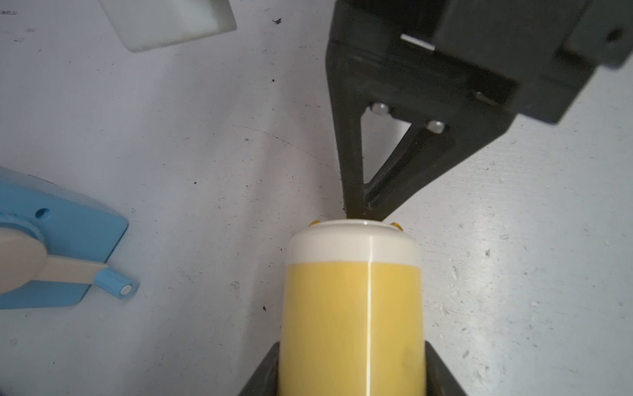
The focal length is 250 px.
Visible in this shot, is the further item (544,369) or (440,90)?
(544,369)

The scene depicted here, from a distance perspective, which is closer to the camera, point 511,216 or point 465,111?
point 465,111

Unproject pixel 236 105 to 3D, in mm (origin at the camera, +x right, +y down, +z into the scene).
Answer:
(-60, -66, 204)

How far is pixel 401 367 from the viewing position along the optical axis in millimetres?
65

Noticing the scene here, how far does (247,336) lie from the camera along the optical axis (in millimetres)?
152

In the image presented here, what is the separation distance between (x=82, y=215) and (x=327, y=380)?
0.169 m

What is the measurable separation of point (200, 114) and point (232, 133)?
33 mm

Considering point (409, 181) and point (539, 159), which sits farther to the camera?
point (539, 159)

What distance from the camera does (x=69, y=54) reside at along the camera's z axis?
0.254 m

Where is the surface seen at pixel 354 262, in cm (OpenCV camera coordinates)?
(1.1, 1.7, 7.0)

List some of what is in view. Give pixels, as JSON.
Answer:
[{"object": "blue sharpener", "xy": [13, 242]}]

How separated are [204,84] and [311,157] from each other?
0.362 feet

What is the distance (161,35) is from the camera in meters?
0.087

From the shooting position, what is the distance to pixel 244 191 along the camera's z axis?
0.180 metres

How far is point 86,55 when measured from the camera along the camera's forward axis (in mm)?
250

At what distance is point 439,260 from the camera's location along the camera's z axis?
0.145 m

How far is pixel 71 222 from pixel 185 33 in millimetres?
131

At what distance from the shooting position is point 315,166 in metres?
0.176
